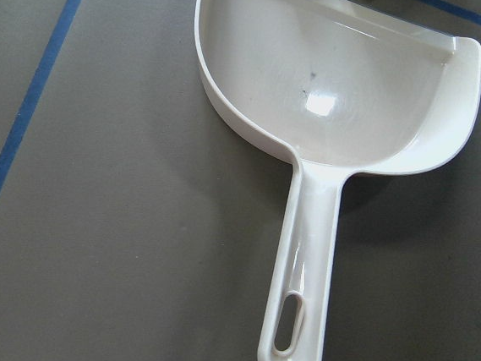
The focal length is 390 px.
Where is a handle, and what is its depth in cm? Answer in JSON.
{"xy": [303, 266], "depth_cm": 22.5}
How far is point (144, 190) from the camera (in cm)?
28.9
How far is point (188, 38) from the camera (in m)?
0.314
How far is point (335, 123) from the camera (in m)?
0.317
